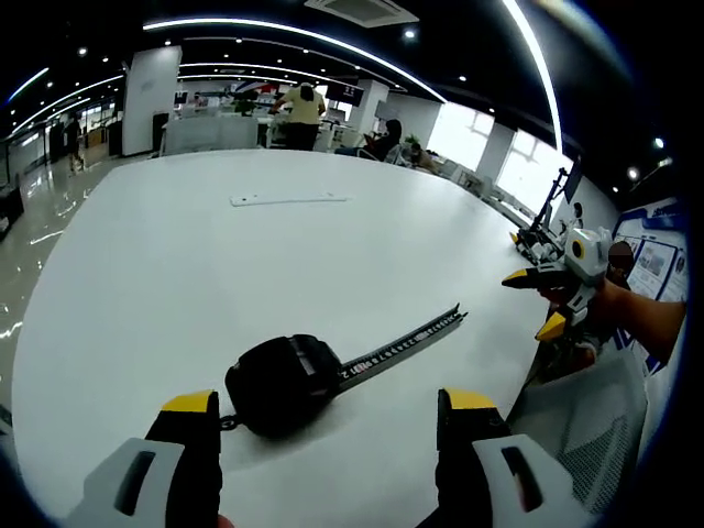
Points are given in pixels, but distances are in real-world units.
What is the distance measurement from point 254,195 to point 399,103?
751.5 centimetres

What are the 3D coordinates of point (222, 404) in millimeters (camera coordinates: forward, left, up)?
(166, 105, -111)

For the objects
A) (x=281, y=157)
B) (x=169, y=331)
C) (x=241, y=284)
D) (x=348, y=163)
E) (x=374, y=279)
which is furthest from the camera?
(x=348, y=163)

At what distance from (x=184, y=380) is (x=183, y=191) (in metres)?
0.465

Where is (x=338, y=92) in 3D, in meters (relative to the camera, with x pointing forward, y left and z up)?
(3.635, 0.046, 3.806)

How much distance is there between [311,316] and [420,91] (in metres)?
7.234

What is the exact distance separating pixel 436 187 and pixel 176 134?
1348 mm

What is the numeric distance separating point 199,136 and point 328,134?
357.6 cm

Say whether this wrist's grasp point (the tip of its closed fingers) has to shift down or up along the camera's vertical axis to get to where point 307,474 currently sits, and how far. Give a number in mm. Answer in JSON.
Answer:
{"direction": "down", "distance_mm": 101}

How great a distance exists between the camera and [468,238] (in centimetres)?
64.6

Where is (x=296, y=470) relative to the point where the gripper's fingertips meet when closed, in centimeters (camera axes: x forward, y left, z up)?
(2.5, 3.9, -9.7)

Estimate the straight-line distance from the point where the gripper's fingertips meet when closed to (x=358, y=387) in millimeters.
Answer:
113

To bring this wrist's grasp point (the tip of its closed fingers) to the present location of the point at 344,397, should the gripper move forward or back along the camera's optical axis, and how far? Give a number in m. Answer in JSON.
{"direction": "forward", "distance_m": 0.089}

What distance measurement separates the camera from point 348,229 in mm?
462

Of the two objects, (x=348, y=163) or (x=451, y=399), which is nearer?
(x=451, y=399)

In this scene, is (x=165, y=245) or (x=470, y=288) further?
(x=470, y=288)

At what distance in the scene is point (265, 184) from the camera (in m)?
0.551

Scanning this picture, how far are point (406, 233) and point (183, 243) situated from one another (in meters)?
0.459

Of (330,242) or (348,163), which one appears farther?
(348,163)

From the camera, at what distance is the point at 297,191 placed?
55.2 cm

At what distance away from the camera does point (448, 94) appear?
4183mm

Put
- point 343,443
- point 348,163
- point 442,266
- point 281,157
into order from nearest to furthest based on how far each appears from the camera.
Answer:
point 343,443 < point 442,266 < point 281,157 < point 348,163

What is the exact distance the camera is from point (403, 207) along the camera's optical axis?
670 millimetres

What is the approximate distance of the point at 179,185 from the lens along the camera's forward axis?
459 mm

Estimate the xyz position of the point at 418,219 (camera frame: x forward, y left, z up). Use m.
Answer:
(0.625, -0.223, 0.171)

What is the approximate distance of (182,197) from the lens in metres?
0.416

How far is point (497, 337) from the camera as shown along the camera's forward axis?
32.6 centimetres
